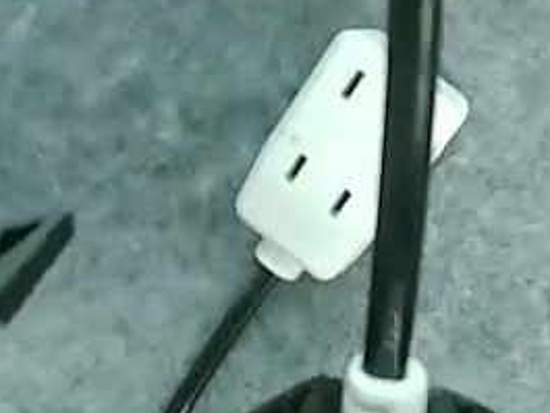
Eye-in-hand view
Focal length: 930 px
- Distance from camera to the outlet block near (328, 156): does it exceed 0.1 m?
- Yes
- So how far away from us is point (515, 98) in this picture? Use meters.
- Approximately 0.202 m
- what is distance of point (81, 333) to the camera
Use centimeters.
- Approximately 23.7 cm
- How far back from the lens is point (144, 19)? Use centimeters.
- Approximately 22.6 cm
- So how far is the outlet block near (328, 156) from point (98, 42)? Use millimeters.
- Approximately 67 mm
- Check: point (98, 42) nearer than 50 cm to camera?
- Yes
